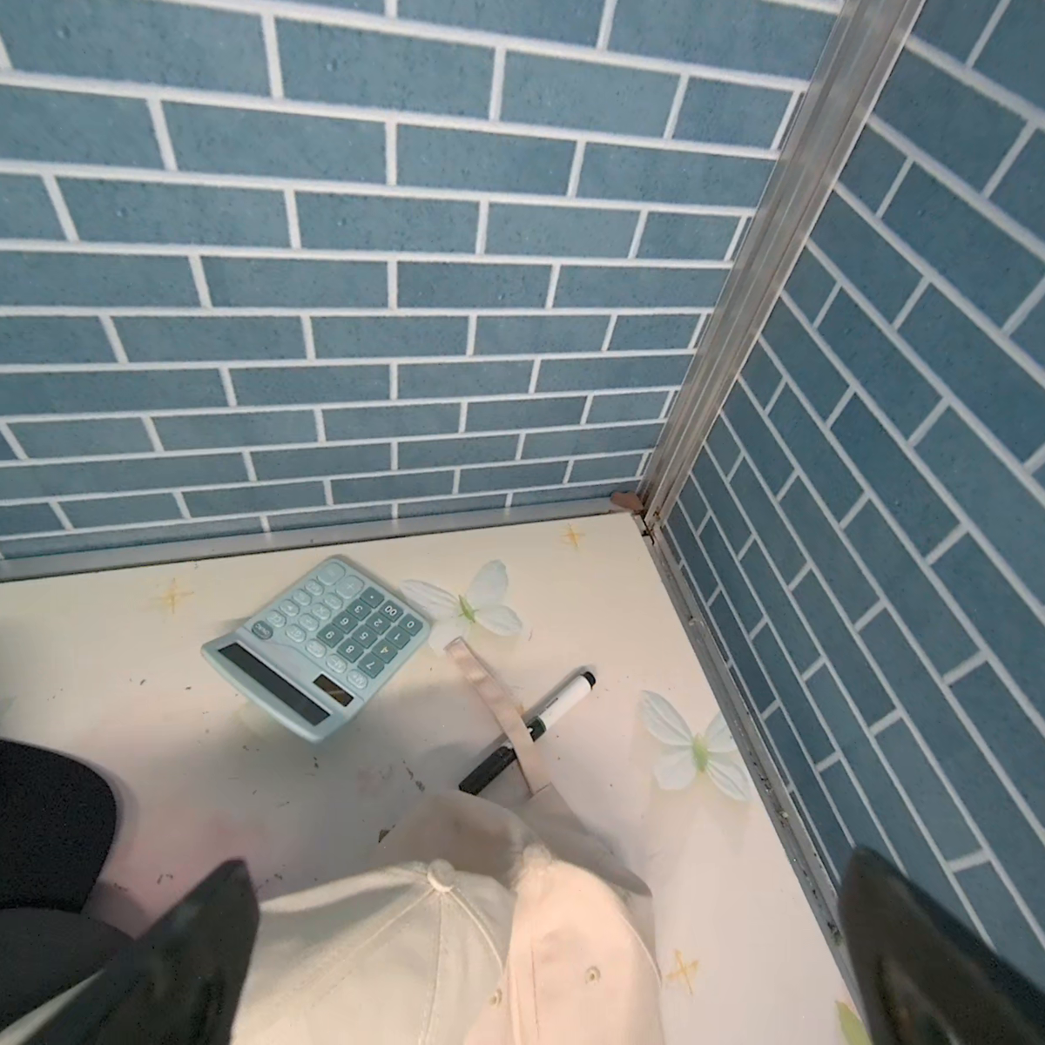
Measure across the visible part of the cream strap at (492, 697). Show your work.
Actual size ≈ 14.4 cm
Opposite edges: (457, 638), (545, 787)
Size in the image = √((545 − 457)² + (787 − 638)²) = 173 px
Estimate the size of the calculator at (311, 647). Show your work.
Actual size ≈ 14.6 cm
Opposite edges: (256, 703), (379, 580)
Size in the image = √((379 − 256)² + (703 − 580)²) = 174 px
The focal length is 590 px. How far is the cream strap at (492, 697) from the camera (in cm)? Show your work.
Distance from the camera = focal length × actual size ÷ size in the image = 590 × 14.4 ÷ 173 = 49.1 cm
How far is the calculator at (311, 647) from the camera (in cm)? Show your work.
Distance from the camera = focal length × actual size ÷ size in the image = 590 × 14.6 ÷ 174 = 49.5 cm
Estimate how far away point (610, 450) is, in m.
0.651
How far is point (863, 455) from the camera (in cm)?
46.0
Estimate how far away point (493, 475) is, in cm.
62.7
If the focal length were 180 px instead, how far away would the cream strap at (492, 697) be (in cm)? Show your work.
Distance from the camera = focal length × actual size ÷ size in the image = 180 × 14.4 ÷ 173 = 15.0 cm
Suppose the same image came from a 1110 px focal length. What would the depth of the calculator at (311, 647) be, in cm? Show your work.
Distance from the camera = focal length × actual size ÷ size in the image = 1110 × 14.6 ÷ 174 = 93.1 cm
